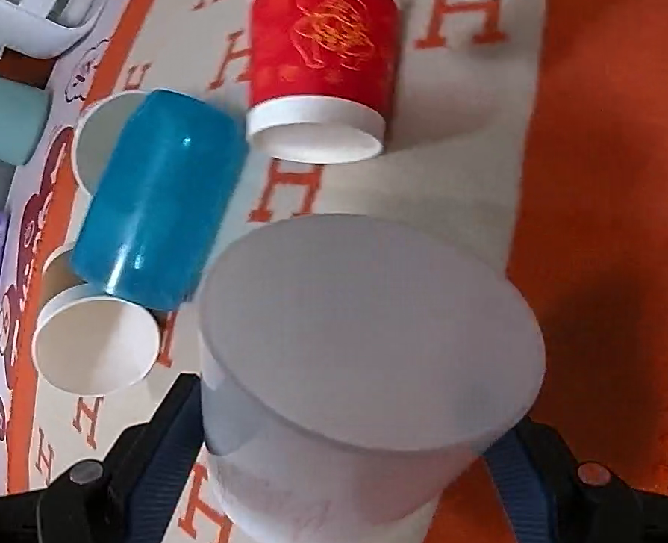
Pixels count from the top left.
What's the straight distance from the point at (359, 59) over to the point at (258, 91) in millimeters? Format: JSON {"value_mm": 38}
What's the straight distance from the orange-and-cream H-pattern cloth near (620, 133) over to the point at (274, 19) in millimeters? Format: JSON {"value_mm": 130}
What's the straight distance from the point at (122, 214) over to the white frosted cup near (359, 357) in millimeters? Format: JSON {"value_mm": 171}
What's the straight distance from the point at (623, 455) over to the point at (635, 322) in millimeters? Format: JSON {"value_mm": 41}
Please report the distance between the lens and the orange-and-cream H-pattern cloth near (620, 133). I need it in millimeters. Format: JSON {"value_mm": 129}
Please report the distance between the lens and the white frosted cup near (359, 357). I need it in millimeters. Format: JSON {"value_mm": 72}
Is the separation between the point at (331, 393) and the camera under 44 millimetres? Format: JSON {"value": false}
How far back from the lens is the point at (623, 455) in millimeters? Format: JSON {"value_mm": 112}
